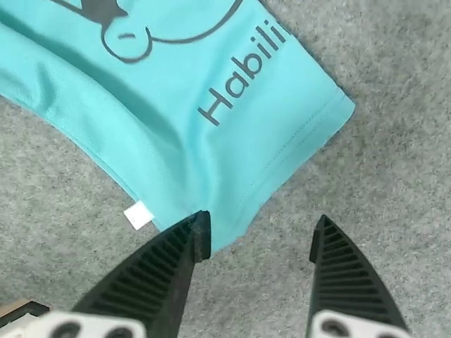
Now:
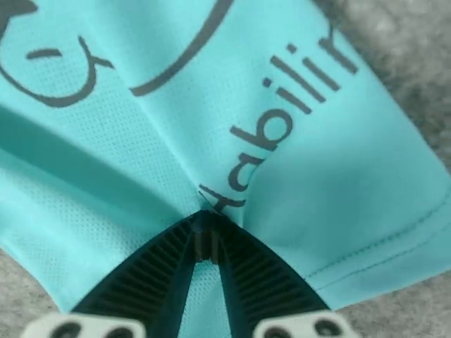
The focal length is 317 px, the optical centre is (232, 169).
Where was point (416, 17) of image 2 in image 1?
[302, 9]
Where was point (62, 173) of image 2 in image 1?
[132, 105]
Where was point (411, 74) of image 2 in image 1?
[306, 34]
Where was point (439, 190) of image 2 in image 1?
[332, 90]
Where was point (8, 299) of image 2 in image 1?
[72, 225]
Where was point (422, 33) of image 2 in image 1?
[306, 15]
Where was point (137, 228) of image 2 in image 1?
[175, 139]
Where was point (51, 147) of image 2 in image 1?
[128, 89]
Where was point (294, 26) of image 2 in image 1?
[251, 13]
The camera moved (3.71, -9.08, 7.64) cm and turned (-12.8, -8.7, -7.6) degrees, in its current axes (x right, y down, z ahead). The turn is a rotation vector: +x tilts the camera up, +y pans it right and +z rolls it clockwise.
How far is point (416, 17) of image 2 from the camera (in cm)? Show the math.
Same point in image 1: (302, 9)
Lens distortion: small
Corrected for the turn = (302, 9) rotated by (12.8, 8.7, 7.6) degrees = (402, -89)
Disparity in y = -89 − 17 = -106 px
Pixels from centre = -89 − 169 = -258 px
Depth = (focal length × move down − pixels from centre × move ahead) / disparity = (317 × (-9.08) − (-258) × 7.64) / (-106) = (-2878.36 − (-1971.12)) / (-106) = -907.24 / (-106) = 8.6 cm
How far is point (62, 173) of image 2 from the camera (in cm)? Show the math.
Same point in image 1: (132, 105)
Lens distortion: small
Corrected for the turn = (132, 105) rotated by (12.8, 8.7, 7.6) degrees = (192, 20)
Disparity in y = 20 − 173 = -153 px
Pixels from centre = 20 − 169 = -149 px
Depth = (focal length × move down − pixels from centre × move ahead) / disparity = (317 × (-9.08) − (-149) × 7.64) / (-153) = (-2878.36 − (-1138.36)) / (-153) = -1740 / (-153) = 11.4 cm
